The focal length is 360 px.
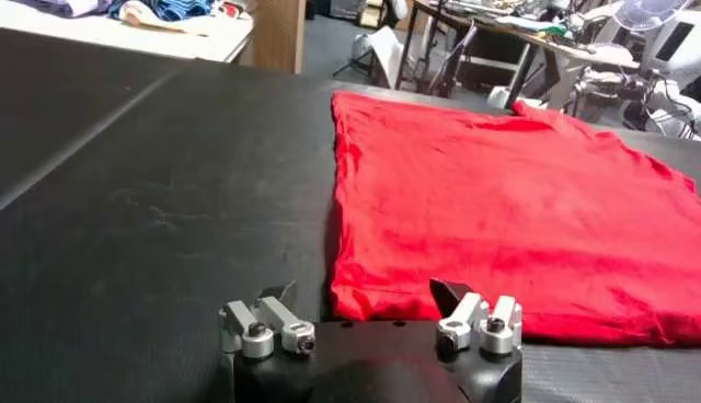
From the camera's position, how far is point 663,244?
0.35m

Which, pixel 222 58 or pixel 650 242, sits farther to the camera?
pixel 222 58

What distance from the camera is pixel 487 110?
647 millimetres

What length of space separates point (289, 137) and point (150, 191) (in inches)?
6.69

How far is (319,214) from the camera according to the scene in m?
0.31

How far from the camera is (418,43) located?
3.36 metres

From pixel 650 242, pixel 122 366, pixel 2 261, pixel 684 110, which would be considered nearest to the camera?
pixel 122 366

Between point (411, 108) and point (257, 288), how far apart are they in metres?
0.40

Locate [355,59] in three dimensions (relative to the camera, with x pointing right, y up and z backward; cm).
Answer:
(4.9, 141.4, -346.4)

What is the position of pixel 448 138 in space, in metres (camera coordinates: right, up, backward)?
(0.128, 0.089, -0.469)

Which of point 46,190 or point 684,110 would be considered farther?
point 684,110

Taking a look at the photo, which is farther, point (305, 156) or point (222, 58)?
point (222, 58)

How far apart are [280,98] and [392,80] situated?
276.1cm

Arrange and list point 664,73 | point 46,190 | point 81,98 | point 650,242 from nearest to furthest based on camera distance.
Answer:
point 46,190, point 650,242, point 81,98, point 664,73

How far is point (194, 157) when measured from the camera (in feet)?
1.15

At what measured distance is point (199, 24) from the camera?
709 mm

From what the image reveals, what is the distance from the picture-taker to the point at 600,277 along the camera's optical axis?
0.29 metres

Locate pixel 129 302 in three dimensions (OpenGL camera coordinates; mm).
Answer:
(-128, -56, -209)

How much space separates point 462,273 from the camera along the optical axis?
0.913 feet

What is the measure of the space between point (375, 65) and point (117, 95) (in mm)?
3100

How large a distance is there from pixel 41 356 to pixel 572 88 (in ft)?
6.45

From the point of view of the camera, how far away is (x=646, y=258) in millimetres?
315

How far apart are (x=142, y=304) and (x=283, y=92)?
395 millimetres
